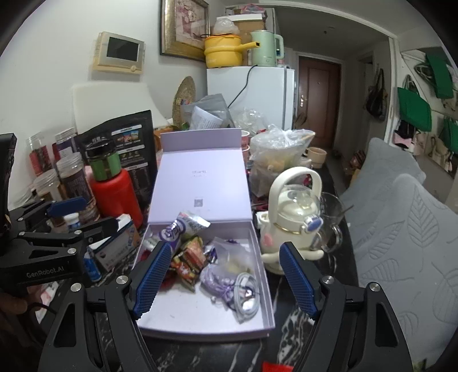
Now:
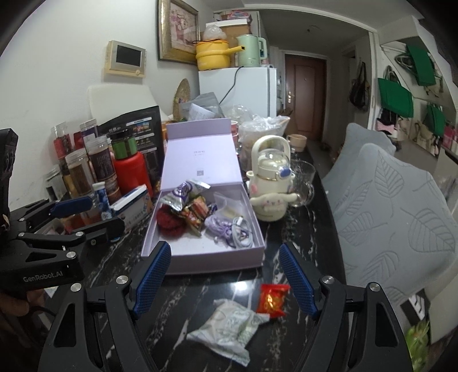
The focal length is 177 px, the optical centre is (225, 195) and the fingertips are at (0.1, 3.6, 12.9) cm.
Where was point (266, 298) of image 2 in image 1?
out of view
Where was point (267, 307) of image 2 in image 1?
out of view
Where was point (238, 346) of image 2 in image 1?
out of view
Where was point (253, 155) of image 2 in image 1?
[272, 194]
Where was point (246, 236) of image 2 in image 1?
[251, 296]
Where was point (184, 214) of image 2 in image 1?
[173, 266]
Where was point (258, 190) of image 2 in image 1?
[274, 243]
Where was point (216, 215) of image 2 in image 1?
[215, 270]
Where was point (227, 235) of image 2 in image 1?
[228, 298]
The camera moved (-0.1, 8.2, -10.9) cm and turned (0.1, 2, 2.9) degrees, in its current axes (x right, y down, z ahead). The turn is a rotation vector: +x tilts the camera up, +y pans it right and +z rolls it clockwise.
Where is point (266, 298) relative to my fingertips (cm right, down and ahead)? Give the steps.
Match in image 1: out of view, so can't triangulate
Estimated depth ≈ 23.5 cm
Right of the camera ≈ 6.3 cm
Down from the camera ≈ 16.0 cm
Offset = (right, down, depth) − fingertips = (6.3, 16.0, 23.5) − (0.1, 3.6, 12.9) = (6.2, 12.4, 10.6) cm
Between the fingers? no
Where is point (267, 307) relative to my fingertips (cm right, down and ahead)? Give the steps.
Match in image 1: out of view, so can't triangulate
Estimated depth ≈ 22.3 cm
Right of the camera ≈ 6.3 cm
Down from the camera ≈ 16.9 cm
Offset = (right, down, depth) − fingertips = (6.3, 16.9, 22.3) − (0.1, 3.6, 12.9) = (6.2, 13.3, 9.4) cm
Between the fingers? no
